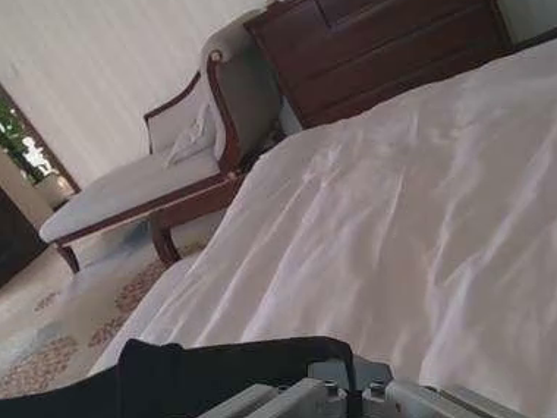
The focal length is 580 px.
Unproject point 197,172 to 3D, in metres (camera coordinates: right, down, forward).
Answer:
(-0.439, -0.195, 3.187)

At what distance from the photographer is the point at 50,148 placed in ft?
14.38

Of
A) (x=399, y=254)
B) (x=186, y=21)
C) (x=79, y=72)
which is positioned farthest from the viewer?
(x=79, y=72)

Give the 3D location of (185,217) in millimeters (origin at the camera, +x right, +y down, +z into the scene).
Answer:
(-300, 31, 1893)

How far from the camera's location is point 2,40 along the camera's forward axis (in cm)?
403.2

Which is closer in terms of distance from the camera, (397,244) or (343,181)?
(397,244)

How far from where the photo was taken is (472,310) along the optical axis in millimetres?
612

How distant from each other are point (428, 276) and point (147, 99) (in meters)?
3.47

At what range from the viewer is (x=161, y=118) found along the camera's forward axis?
3.81m

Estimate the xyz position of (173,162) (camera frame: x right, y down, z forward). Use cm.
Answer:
(-58.2, -25.8, 328.4)

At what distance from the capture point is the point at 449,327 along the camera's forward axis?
60.8cm

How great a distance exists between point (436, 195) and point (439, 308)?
0.29 metres

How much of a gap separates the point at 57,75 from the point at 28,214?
1539mm

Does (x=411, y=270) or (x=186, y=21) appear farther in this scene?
(x=186, y=21)

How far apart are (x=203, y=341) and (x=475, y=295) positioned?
1.410 ft

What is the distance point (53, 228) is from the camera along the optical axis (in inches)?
150.27

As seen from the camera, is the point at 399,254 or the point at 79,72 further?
the point at 79,72

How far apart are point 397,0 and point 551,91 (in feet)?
5.96

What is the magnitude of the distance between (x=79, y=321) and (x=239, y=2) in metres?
2.01

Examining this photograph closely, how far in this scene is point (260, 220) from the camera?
1.18m

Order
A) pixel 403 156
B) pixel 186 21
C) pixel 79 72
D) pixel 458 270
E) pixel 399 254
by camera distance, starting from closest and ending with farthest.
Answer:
pixel 458 270 < pixel 399 254 < pixel 403 156 < pixel 186 21 < pixel 79 72

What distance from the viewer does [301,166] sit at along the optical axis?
1.35 m

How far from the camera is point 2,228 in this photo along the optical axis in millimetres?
4790
